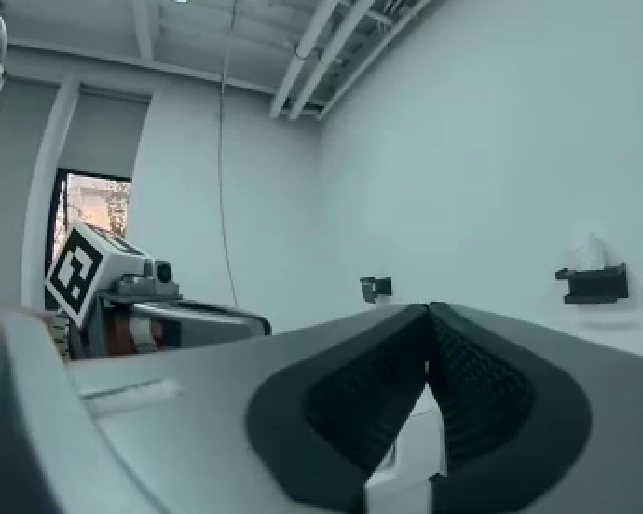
How far does the spot at (x=545, y=233) sit from the holder @ (x=595, y=285)? Measure in m.
My estimate is 0.2 meters.
What distance separates the holder @ (x=595, y=285) from the camera? Measure in m.
The holder @ (x=595, y=285) sits about 0.5 meters away.
I'm trying to figure out if the spot at (x=336, y=224) or the spot at (x=550, y=77) is closer to the camera. Which?
The spot at (x=550, y=77) is closer.
distance camera the spot at (x=248, y=157)
Measure in m.
2.5 meters or so.
